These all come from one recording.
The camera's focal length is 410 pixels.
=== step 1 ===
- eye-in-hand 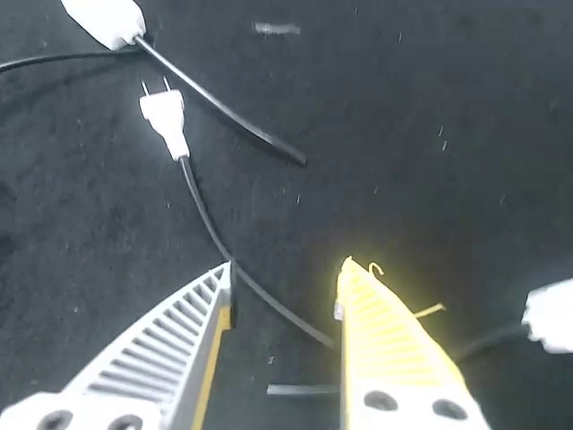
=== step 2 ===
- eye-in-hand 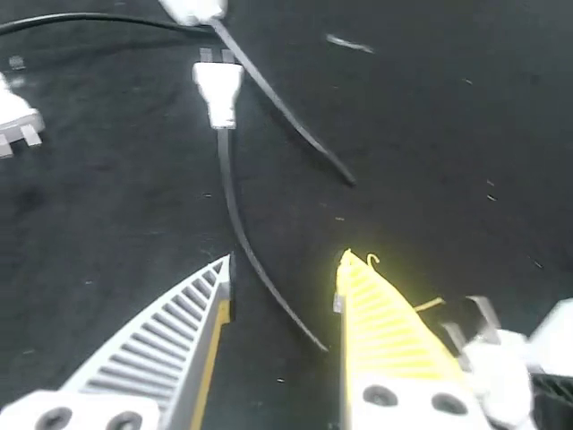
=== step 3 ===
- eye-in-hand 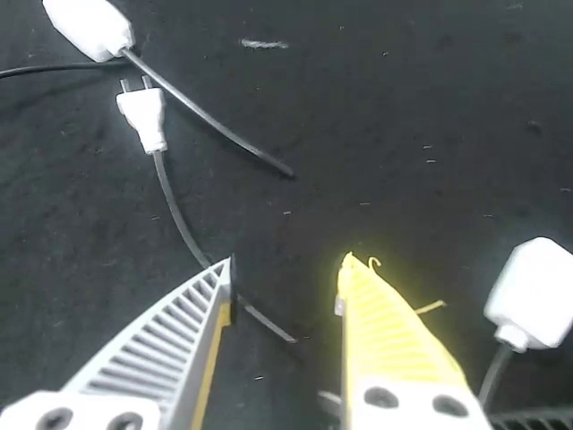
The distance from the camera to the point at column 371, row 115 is ten inches.
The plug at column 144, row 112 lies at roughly nine inches from the camera.
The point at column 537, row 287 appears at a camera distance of eight inches.
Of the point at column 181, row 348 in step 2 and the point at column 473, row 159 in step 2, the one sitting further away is the point at column 473, row 159 in step 2.
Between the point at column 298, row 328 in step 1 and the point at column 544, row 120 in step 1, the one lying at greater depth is the point at column 544, row 120 in step 1.
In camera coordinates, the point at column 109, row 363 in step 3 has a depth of three inches.
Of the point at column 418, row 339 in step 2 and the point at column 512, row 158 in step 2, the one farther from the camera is the point at column 512, row 158 in step 2.
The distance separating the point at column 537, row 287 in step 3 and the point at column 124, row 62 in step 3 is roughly ten inches.
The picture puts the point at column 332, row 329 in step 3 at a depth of eight inches.
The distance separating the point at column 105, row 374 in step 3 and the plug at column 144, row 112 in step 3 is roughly seven inches.
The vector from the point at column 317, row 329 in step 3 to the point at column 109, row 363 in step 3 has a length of five inches.
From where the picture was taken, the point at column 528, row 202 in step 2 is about nine inches away.
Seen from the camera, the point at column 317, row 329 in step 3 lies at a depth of eight inches.
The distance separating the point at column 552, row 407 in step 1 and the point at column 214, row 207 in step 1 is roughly seven inches.
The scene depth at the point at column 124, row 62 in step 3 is ten inches.
